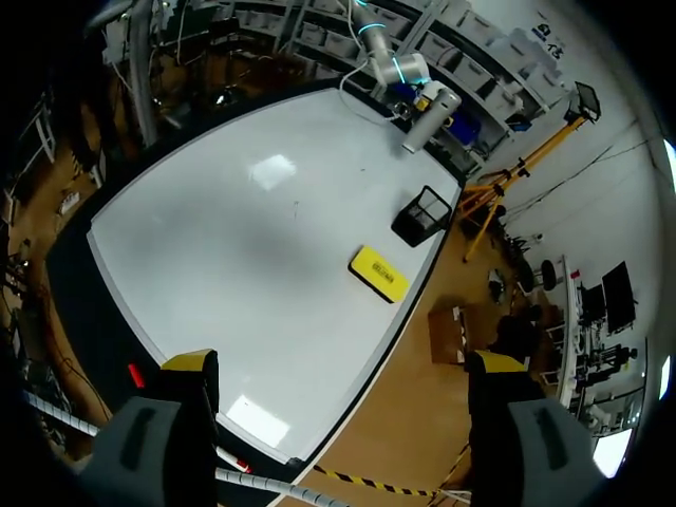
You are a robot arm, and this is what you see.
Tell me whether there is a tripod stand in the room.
Yes, a tripod stand is in the room.
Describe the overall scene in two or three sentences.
A wide-angle view looks over a large white surface with a dark border, holding a yellow eraser and a black mesh container. A robot arm reaches in at the far edge, with shelves of bins behind it. The surrounding workshop has a brown floor, a tripod stand and assorted equipment.
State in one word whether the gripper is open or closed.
Open
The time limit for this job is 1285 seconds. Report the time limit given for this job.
1285 seconds
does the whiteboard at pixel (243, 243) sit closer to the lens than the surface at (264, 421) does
No.
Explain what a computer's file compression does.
File compression encodes data more compactly so that it takes up less storage space.
